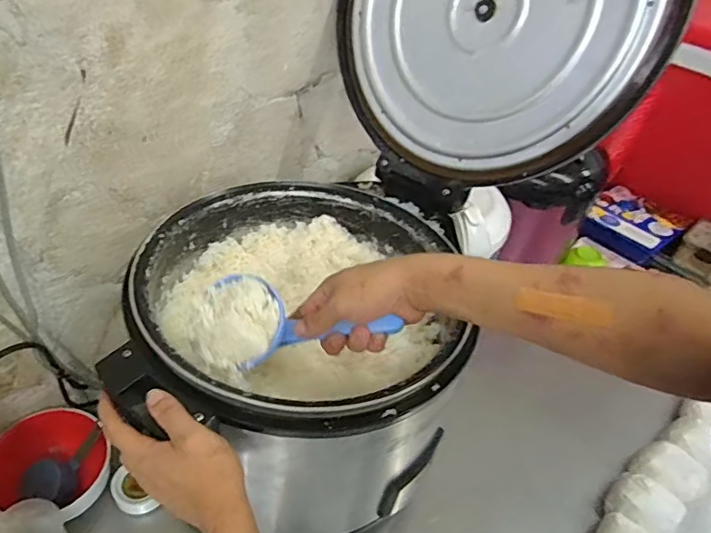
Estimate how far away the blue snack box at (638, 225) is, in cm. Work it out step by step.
Opposite edges: (591, 204), (670, 246)
True size ≈ 18.7 cm
Size in the image = √((670 − 591)² + (246 − 204)²) = 89 px
Focal length ≈ 540 px
Distance from the camera = focal length × true size / size in the image = 540 × 18.7 / 89 = 113.5 cm
